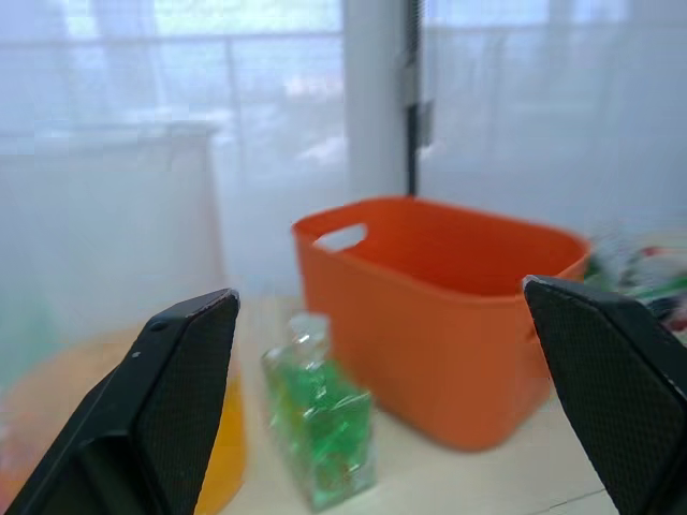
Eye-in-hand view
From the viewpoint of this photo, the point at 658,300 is 323 millimeters away.
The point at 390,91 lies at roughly 689 millimeters from the camera.
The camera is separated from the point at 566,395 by 86 millimeters.
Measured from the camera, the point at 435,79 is 706 millimeters away.
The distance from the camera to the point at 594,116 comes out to 815 millimeters.
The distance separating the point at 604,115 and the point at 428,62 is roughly 399 millimeters.
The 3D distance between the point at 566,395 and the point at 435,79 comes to 709 millimeters.
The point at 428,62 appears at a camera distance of 690 millimeters.
